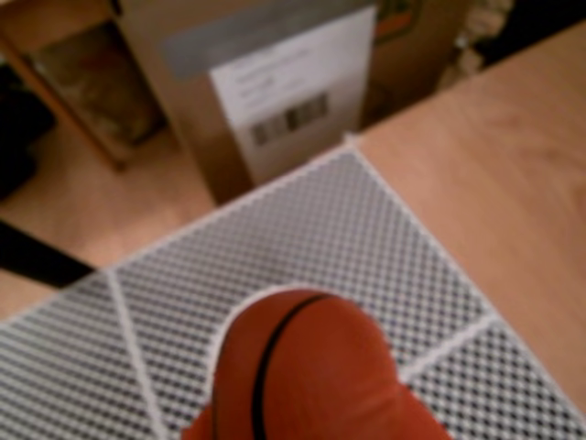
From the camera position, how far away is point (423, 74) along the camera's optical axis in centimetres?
51.3

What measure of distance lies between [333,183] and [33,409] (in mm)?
333

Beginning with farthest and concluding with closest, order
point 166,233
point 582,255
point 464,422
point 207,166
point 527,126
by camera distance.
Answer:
point 166,233 → point 207,166 → point 527,126 → point 582,255 → point 464,422

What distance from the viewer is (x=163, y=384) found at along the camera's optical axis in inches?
10.34

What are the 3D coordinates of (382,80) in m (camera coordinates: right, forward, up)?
(0.136, 0.479, 0.217)

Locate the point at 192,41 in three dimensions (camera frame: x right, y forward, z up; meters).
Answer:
(-0.093, 0.301, 0.172)

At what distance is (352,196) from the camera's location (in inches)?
12.35

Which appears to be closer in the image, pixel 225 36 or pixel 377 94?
pixel 225 36

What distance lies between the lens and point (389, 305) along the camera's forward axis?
267mm

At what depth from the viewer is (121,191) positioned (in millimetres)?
916

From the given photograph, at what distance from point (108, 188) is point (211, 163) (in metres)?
0.627

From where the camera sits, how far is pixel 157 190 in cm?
90.7

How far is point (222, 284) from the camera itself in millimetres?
291

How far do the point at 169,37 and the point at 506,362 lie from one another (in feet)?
1.286

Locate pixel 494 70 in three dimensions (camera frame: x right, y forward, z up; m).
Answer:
(0.236, 0.367, 0.179)

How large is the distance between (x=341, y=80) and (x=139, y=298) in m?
0.366

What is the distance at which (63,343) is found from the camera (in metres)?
0.283

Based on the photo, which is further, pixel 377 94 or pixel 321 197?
pixel 377 94

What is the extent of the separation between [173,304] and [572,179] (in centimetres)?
39.7

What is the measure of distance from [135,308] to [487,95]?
0.425m

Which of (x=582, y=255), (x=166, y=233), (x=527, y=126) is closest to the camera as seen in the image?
(x=582, y=255)

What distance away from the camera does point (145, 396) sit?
26.1 cm

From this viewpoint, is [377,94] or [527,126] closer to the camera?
[527,126]
